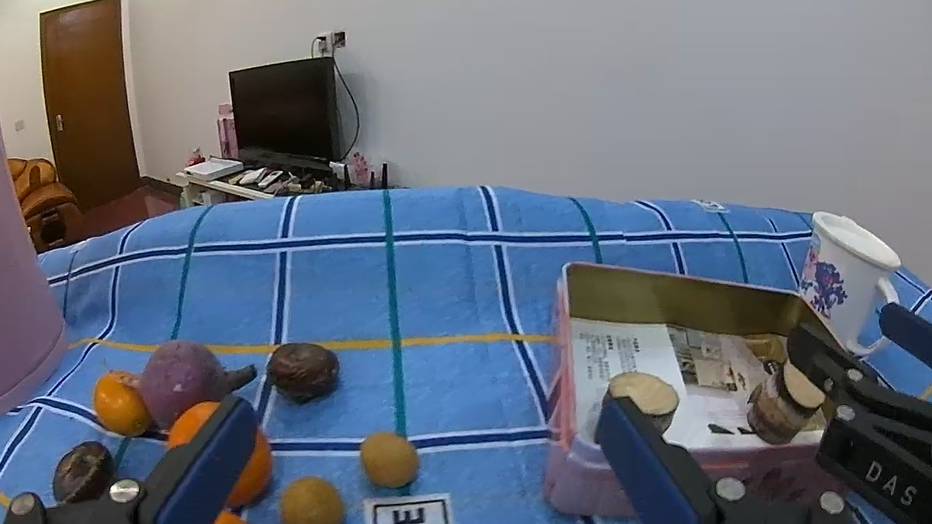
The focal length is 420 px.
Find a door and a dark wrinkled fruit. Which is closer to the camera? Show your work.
Door: pixel (88, 94), depth ≈ 274.8 cm
Dark wrinkled fruit: pixel (302, 373), depth ≈ 20.8 cm
Comparison: 20.8 < 274.8
Closer to the camera: dark wrinkled fruit
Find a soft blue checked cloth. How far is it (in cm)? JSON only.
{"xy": [439, 259], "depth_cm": 29.7}
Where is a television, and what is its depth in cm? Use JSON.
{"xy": [285, 108], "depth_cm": 169.6}
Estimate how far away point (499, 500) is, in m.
0.166
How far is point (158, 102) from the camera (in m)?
2.814
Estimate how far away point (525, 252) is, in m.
0.303
